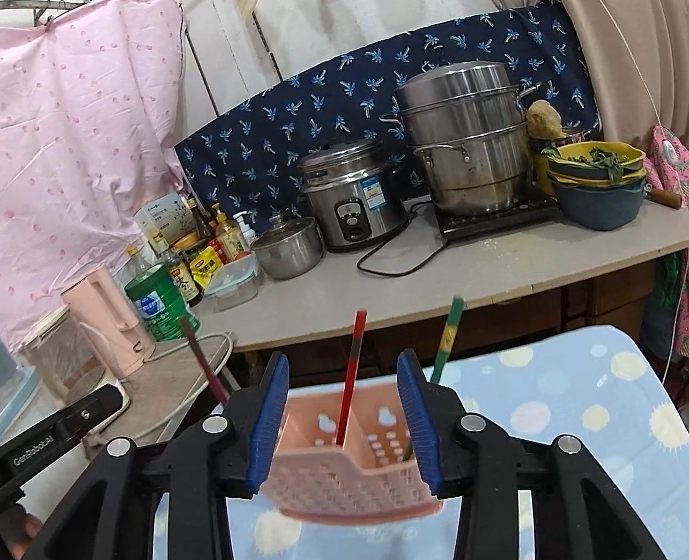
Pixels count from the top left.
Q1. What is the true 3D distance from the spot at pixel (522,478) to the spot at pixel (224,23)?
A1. approx. 139.9 cm

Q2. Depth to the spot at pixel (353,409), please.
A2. approx. 27.6 cm

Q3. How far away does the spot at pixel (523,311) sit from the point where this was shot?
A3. approx. 60.6 cm

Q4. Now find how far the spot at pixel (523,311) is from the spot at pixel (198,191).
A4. approx. 114.4 cm

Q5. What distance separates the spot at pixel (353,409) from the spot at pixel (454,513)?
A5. approx. 15.2 cm

